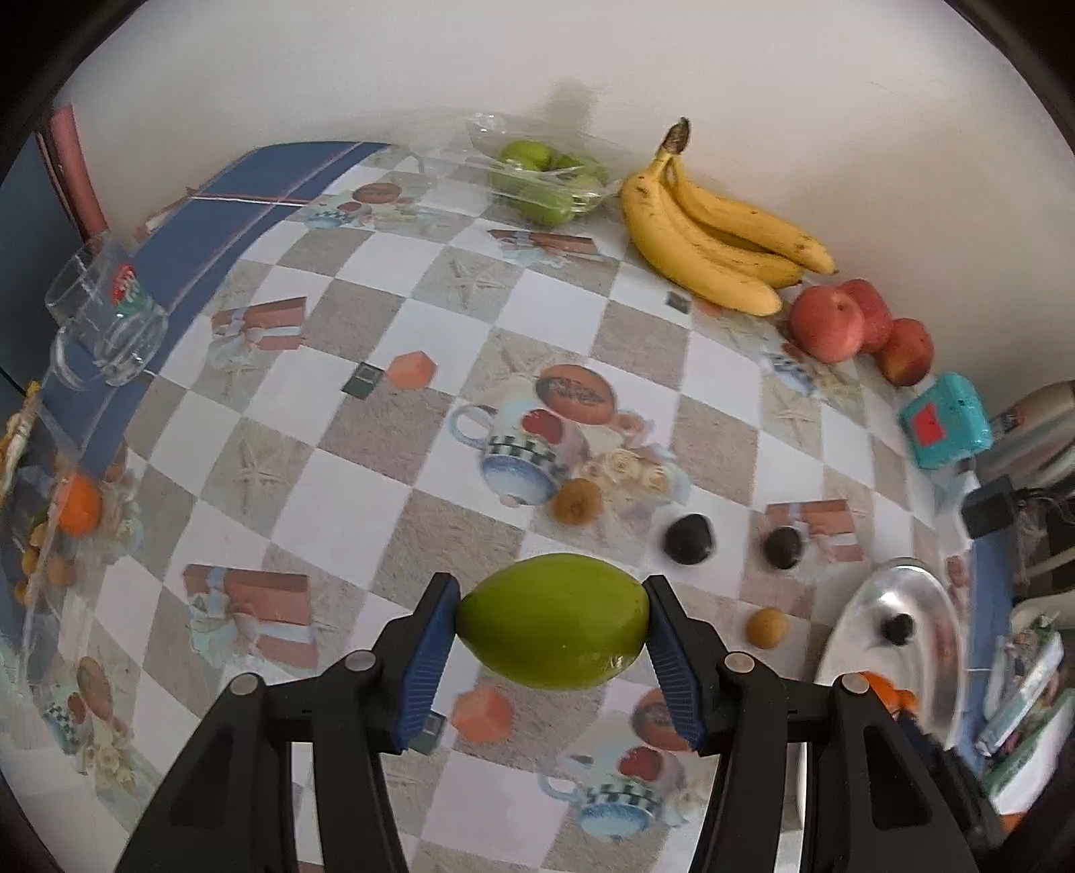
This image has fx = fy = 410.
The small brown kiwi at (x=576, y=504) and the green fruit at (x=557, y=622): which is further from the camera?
the small brown kiwi
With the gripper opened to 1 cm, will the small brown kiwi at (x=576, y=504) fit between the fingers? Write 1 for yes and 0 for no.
0
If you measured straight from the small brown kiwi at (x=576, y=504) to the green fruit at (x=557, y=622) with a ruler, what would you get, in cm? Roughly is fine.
about 12 cm
